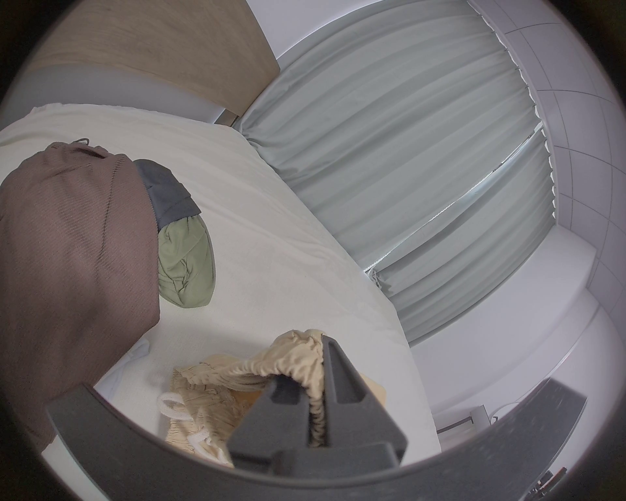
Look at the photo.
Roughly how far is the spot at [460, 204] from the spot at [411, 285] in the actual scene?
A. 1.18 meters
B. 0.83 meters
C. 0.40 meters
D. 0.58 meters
B
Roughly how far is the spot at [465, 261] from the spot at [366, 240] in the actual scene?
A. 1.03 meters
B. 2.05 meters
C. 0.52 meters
A
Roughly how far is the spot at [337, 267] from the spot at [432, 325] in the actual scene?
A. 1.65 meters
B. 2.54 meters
A
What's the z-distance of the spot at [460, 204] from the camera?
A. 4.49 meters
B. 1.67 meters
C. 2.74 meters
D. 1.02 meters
D
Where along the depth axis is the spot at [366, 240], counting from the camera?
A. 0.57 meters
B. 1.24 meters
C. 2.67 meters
B
